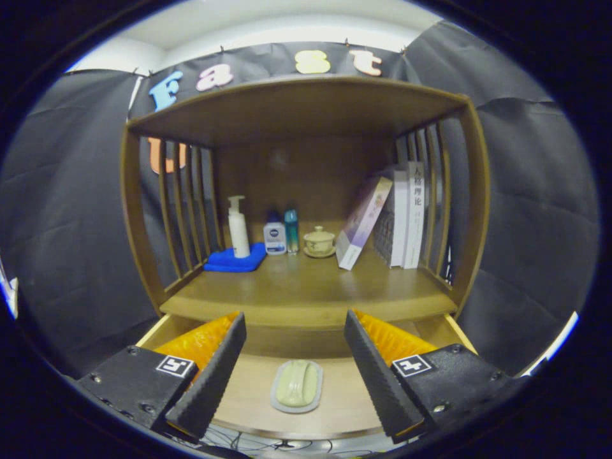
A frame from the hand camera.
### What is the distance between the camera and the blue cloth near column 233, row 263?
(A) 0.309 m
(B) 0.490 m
B

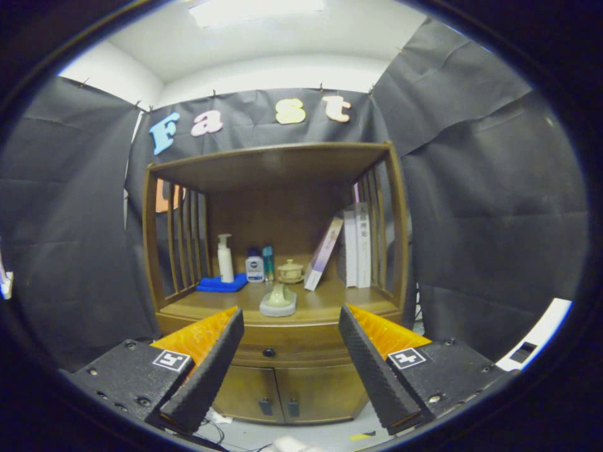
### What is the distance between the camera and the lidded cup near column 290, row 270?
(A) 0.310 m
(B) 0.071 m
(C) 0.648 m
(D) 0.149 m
C

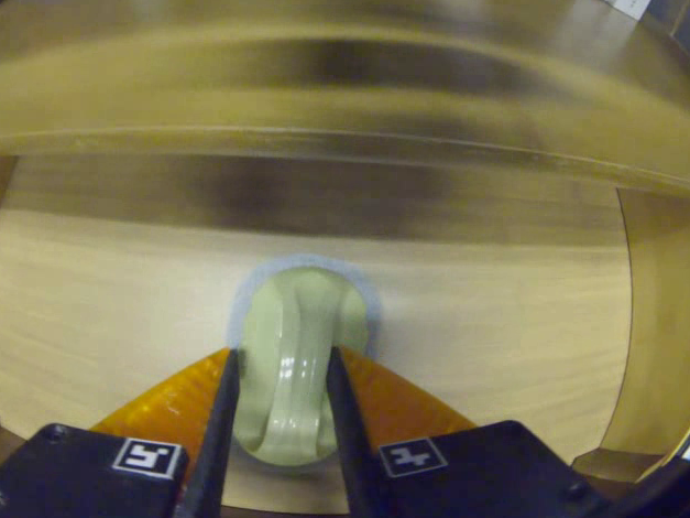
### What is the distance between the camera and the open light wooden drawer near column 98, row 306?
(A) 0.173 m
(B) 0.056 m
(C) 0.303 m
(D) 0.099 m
A

